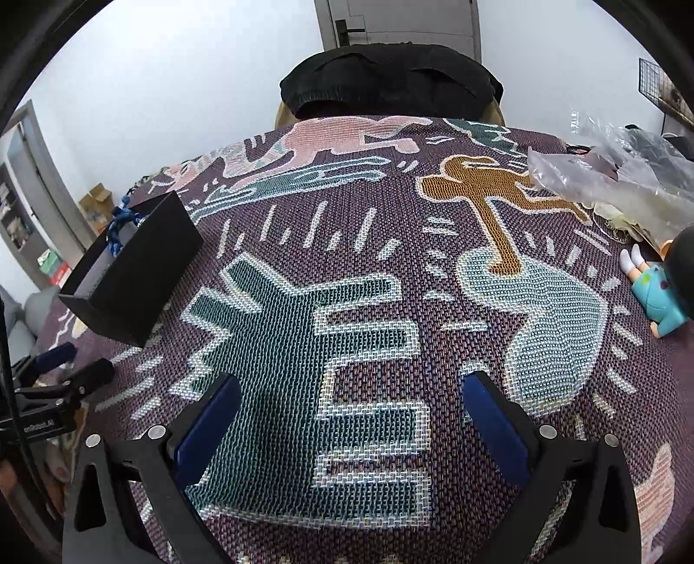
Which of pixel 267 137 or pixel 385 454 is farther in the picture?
pixel 267 137

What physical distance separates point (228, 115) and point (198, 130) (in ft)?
0.796

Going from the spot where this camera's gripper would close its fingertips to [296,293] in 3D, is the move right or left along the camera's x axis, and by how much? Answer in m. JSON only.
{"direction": "left", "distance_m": 0.035}

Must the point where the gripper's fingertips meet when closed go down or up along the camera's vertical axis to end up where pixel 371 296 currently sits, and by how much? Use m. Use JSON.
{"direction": "up", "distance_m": 0.038}

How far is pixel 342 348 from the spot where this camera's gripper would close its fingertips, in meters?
0.014

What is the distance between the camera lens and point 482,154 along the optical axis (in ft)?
0.864

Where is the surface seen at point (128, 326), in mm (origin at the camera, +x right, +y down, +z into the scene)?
(-157, 19, 139)

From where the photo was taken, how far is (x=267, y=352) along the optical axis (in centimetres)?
13.8

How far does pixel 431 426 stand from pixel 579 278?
0.478ft

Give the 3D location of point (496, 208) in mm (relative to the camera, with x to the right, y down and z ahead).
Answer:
(121, -75, 191)

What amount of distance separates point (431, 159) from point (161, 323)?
1.003 ft

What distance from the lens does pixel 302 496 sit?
0.089 meters

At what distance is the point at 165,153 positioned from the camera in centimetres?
135.3

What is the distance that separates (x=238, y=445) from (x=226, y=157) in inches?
16.40

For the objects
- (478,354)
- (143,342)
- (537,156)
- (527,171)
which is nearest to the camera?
(478,354)

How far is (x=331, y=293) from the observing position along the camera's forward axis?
15.9 centimetres

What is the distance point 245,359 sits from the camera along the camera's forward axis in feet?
0.450

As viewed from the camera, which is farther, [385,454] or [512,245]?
[512,245]

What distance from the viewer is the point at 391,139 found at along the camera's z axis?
12.42 inches

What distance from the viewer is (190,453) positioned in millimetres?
61

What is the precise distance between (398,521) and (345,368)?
77 mm

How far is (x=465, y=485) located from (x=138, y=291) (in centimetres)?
22.6

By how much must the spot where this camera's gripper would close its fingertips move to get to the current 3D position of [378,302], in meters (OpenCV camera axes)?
(0.014, -0.034, 0.020)

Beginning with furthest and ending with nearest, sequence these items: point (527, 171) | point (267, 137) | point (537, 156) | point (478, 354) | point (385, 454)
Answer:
point (267, 137) > point (527, 171) > point (537, 156) > point (478, 354) > point (385, 454)

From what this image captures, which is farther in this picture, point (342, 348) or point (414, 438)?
point (342, 348)

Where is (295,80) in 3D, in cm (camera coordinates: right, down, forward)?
(-12.4, -48.4, 43.9)

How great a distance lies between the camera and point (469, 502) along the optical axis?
0.253ft
